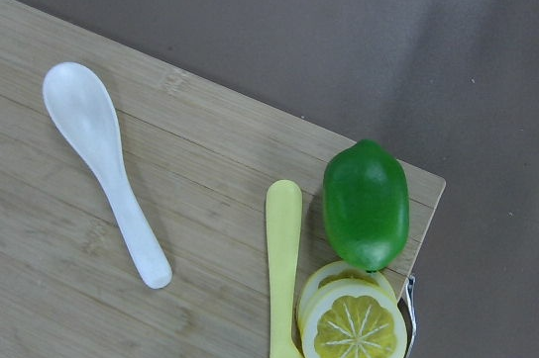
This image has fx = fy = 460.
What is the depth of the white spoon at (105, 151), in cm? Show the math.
Physical size ≈ 14.4 cm
Opposite edges: (57, 65), (171, 269)
Size in pixels = √((171 - 57)² + (269 - 65)²) = 234 px
Distance = focal length · physical size / size in pixels = 460 · 14.4 / 234 = 28.3 cm
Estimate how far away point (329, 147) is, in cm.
29.0
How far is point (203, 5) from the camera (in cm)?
32.4
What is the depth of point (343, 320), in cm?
25.7
